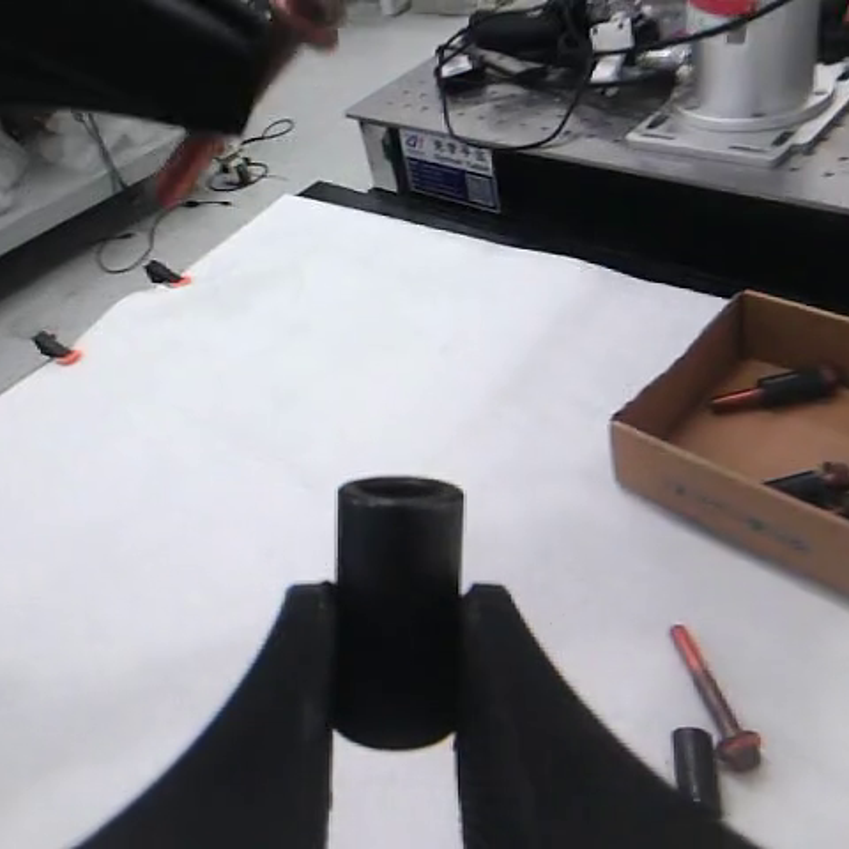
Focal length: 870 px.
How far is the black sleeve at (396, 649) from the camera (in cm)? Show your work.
Real size ≈ 3.4 cm
Opposite edges: (394, 750), (400, 476)
Apparent size = √((400 − 394)² + (750 − 476)²) = 274 px
Depth = focal length × real size ÷ apparent size = 870 × 3.4 ÷ 274 = 10.8 cm
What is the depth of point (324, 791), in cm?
8.4
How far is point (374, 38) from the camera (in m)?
2.63
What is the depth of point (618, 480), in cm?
49.3
